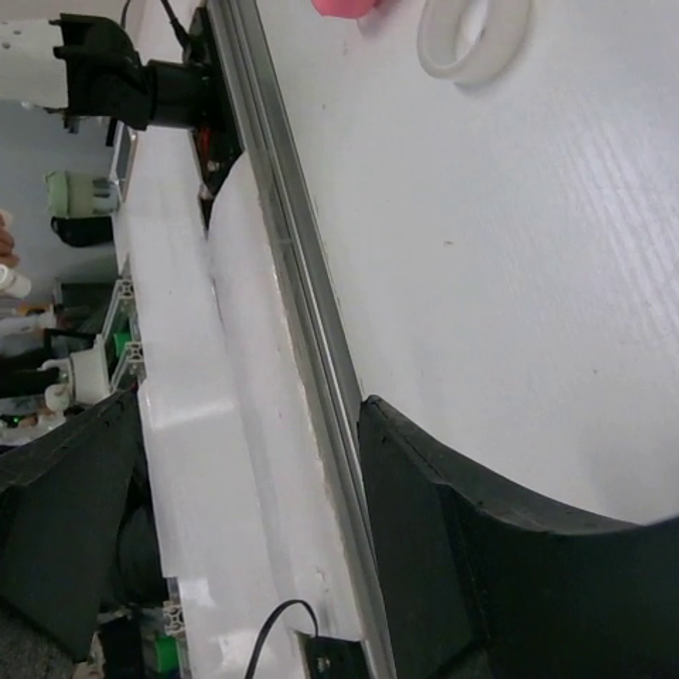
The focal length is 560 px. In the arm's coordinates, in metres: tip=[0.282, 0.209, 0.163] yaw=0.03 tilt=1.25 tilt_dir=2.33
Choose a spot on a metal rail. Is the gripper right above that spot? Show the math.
Metal rail: at (326, 360)
Going straight down, the gripper lands at: (601, 371)
Offset right in the image ≈ -0.211 m
Offset up in the image ≈ -0.020 m
Image right, in the arm's axes = (cos(yaw), sin(yaw)) = (cos(0.03), sin(0.03)) = (1.000, 0.030)
Image up, in the arm's axes = (-sin(yaw), cos(yaw)) = (-0.030, 1.000)
Move = offset right × image right + offset up × image up = -0.211 × (1.000, 0.030) + (-0.020) × (-0.030, 1.000) = (-0.210, -0.026) m
New position = tip + move = (0.282, 0.209) + (-0.210, -0.026) = (0.072, 0.183) m
Length of the move = √((-0.210)² + (-0.026)²) = 0.212 m
Lined up (within 0.02 m)? 0.212 ≥ 0.02, so no
